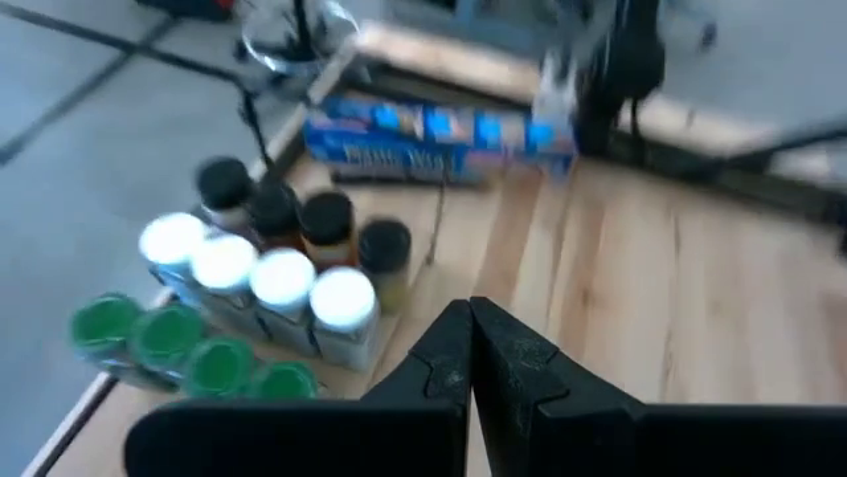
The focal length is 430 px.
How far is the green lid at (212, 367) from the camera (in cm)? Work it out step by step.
True size ≈ 4.0 cm
Edge pixels: (185, 367), (252, 367)
Apparent size = 252 − 185 = 67 px
Distance from the camera = focal length × true size ÷ apparent size = 430 × 4.0 ÷ 67 = 25.7 cm
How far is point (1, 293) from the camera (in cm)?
125.0
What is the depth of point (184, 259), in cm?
30.8
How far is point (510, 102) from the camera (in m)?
0.658
